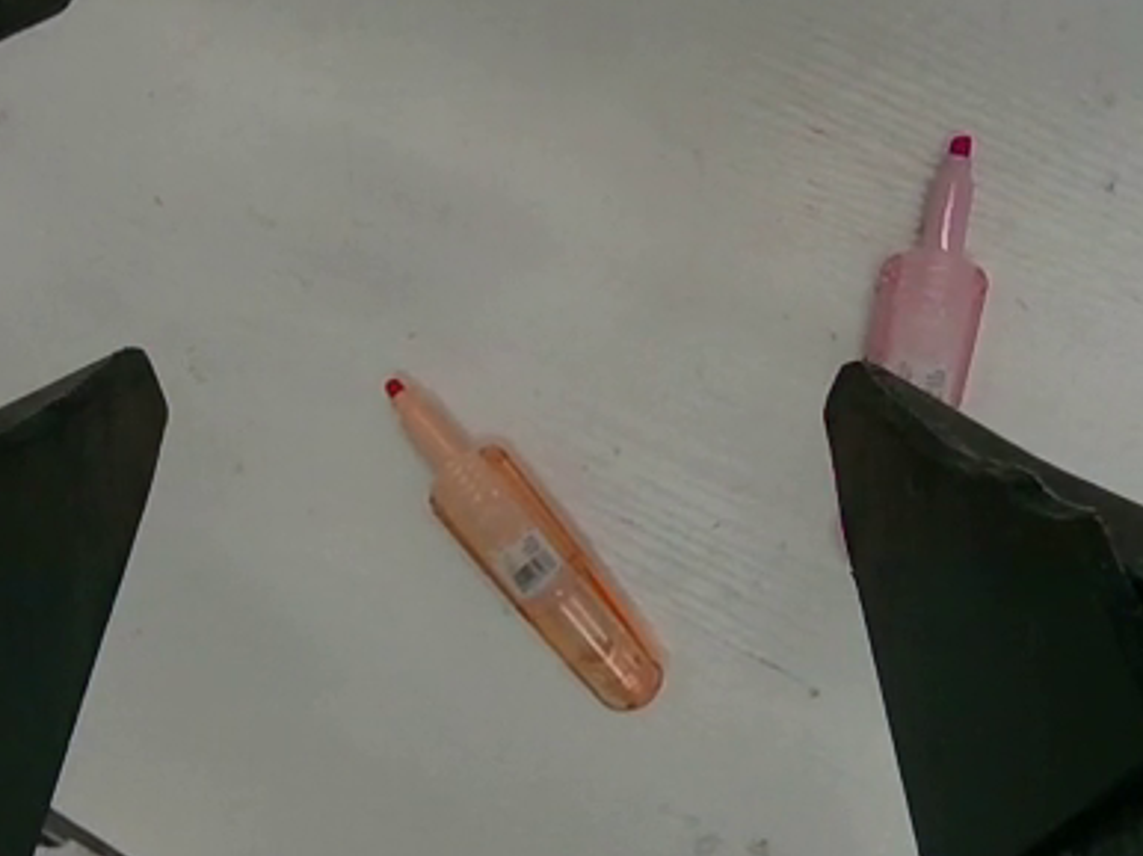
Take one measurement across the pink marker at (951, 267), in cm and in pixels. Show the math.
True size ≈ 2.3 cm
Endpoints: (895, 255), (985, 275)
Apparent size = √((985 − 895)² + (275 − 255)²) = 92 px
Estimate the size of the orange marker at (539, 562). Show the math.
True size ≈ 11.7 cm
Endpoints: (390, 379), (651, 698)
Apparent size = √((651 − 390)² + (698 − 379)²) = 412 px
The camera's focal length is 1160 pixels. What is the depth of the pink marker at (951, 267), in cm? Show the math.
Distance = focal length × true size / apparent size = 1160 × 2.3 / 92 = 29.0 cm
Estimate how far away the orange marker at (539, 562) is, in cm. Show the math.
Distance = focal length × true size / apparent size = 1160 × 11.7 / 412 = 32.9 cm
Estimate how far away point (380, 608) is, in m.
0.353
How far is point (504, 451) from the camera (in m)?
0.343
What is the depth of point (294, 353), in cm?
36.1
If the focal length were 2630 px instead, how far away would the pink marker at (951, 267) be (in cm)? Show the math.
Distance = focal length × true size / apparent size = 2630 × 2.3 / 92 = 65.7 cm
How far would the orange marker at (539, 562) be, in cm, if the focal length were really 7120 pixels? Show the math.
Distance = focal length × true size / apparent size = 7120 × 11.7 / 412 = 202.2 cm
